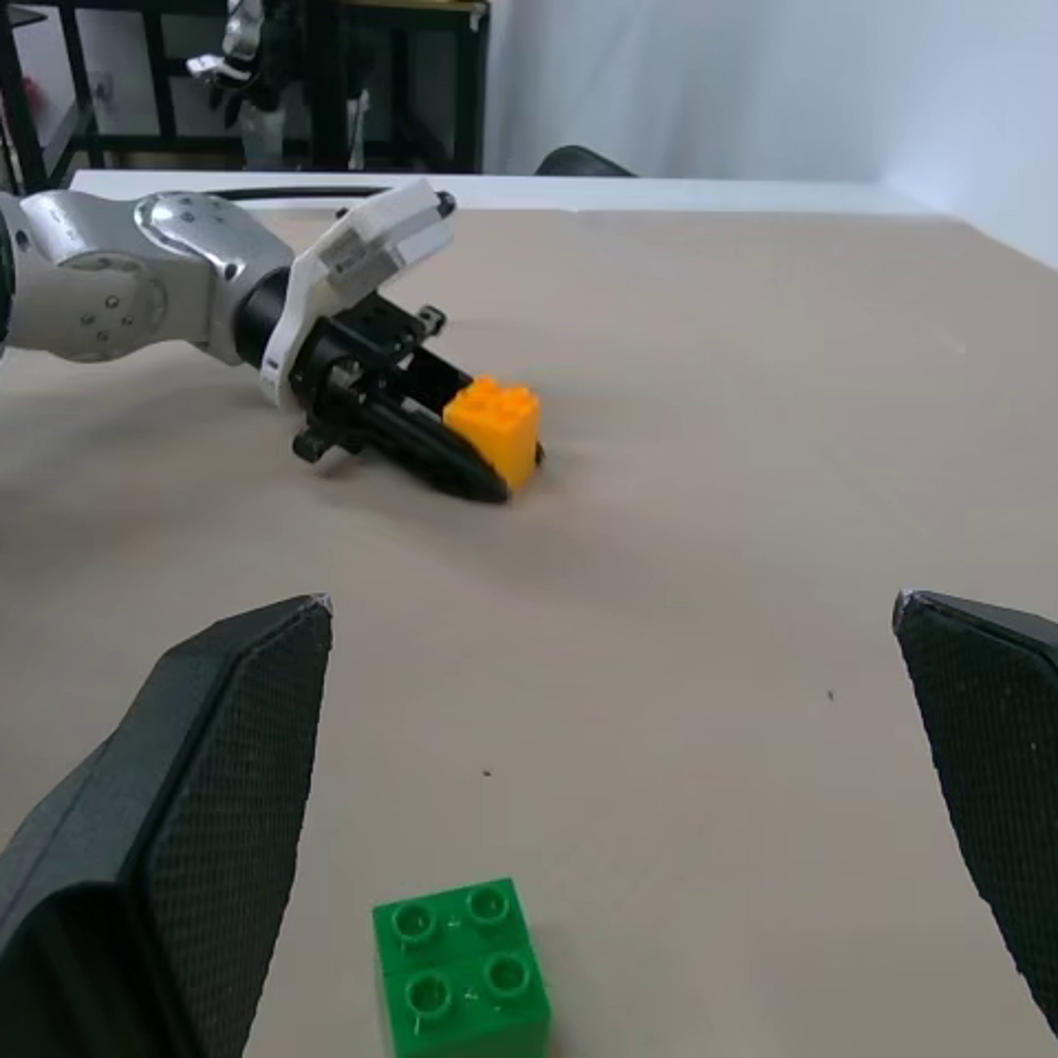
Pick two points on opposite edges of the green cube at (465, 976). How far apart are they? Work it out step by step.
Physical size ≈ 3.1 cm
Opposite edges: (381, 991), (536, 965)
Size in pixels = sqrt((536 - 381)^2 + (991 - 965)^2) = 157 px
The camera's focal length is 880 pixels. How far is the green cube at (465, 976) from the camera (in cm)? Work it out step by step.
Depth = focal length * physical size / size in pixels = 880 * 3.1 / 157 = 17.4 cm
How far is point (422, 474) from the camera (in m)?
0.377
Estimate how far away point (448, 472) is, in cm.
36.3
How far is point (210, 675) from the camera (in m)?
0.075
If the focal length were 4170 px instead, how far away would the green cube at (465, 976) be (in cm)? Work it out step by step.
Depth = focal length * physical size / size in pixels = 4170 * 3.1 / 157 = 82.3 cm
